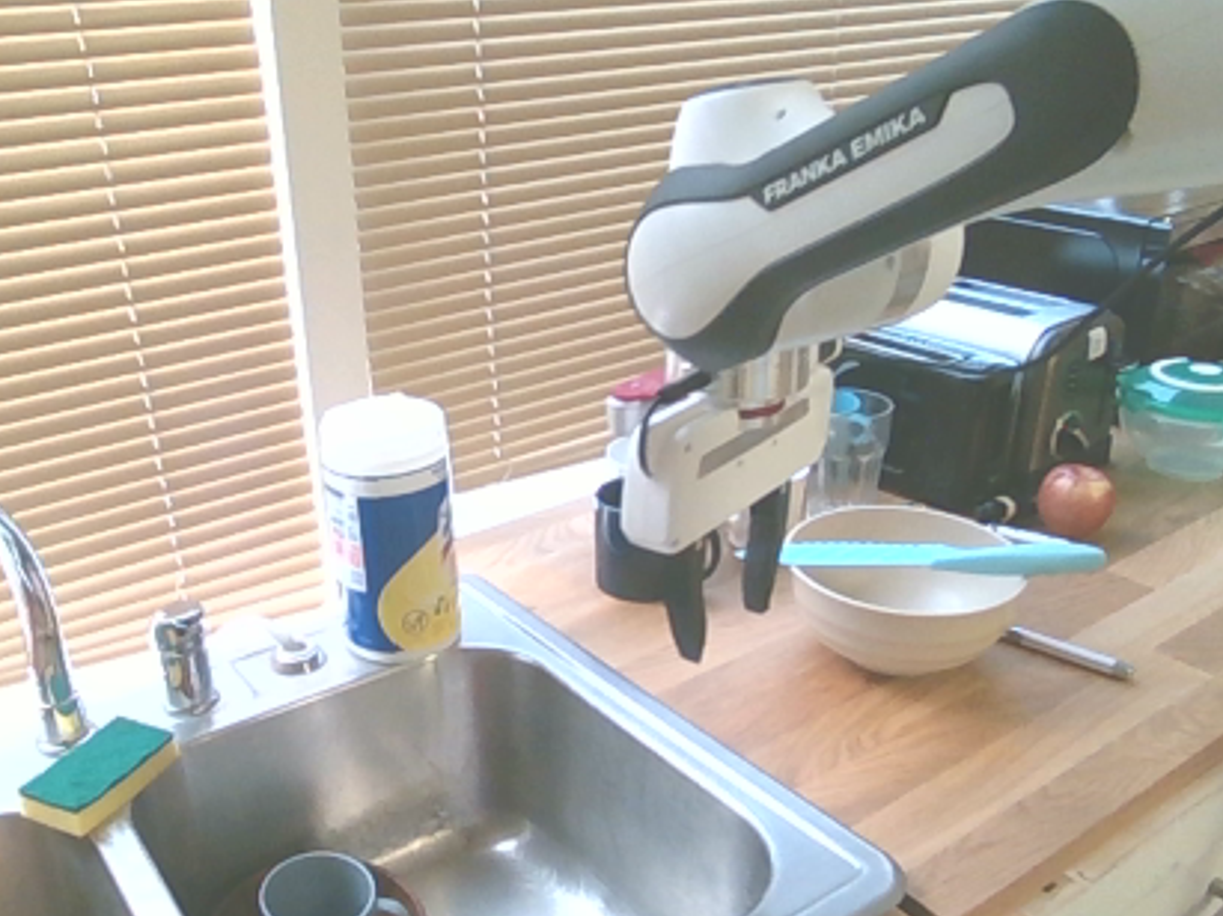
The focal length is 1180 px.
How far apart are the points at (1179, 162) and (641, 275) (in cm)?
23.3
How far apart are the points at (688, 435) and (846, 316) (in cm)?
12.0
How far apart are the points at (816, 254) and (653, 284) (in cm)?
9.1
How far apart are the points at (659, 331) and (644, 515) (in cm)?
14.0
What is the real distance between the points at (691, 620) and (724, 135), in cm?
29.7
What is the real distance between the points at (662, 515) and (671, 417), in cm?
5.7
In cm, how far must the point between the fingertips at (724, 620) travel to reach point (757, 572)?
4.5
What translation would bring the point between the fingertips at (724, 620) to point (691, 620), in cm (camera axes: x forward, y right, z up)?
-4.7, -3.2, 0.5
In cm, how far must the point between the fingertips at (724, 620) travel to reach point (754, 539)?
6.0
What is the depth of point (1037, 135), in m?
0.424
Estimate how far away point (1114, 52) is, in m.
0.409
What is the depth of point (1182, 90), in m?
0.403
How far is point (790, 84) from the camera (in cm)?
64.7
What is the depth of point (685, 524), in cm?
69.7
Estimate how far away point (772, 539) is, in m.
0.804
